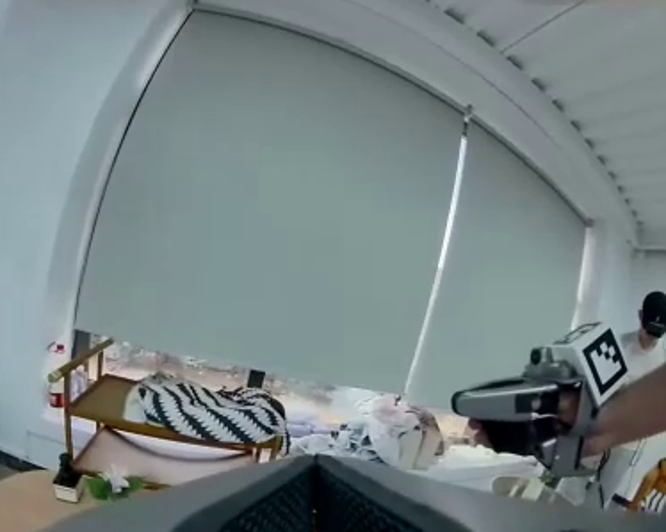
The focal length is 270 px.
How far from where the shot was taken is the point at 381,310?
1.36 m

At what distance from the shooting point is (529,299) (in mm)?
1753

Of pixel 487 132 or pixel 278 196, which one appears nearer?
pixel 278 196

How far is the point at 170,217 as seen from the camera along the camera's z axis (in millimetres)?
1082

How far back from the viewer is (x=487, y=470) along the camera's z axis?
1.30 meters

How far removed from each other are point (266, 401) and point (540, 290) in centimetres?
208.6

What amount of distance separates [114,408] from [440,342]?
157.7 centimetres

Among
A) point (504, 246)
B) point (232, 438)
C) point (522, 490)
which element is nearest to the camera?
point (232, 438)

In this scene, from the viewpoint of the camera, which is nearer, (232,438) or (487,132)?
(232,438)

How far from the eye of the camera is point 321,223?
4.228 ft

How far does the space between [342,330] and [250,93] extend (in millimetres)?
1254

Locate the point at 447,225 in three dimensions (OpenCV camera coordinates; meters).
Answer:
(0.658, -0.250, 1.529)

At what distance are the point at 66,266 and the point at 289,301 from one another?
997 mm

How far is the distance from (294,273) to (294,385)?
2.253ft

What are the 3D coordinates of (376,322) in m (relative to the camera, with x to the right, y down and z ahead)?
(0.226, 0.287, 1.350)

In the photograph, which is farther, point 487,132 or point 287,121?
point 487,132

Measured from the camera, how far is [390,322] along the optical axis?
137.6 cm

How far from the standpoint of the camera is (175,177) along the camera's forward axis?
1.10m

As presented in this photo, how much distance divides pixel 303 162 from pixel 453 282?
1.04 m

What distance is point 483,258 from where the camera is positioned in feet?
5.27

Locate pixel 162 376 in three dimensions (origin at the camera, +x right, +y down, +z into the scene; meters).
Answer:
(-0.598, 0.366, 0.778)

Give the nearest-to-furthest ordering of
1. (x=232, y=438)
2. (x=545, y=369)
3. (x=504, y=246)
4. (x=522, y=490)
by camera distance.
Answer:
1. (x=545, y=369)
2. (x=232, y=438)
3. (x=522, y=490)
4. (x=504, y=246)

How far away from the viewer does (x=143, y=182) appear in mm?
1055
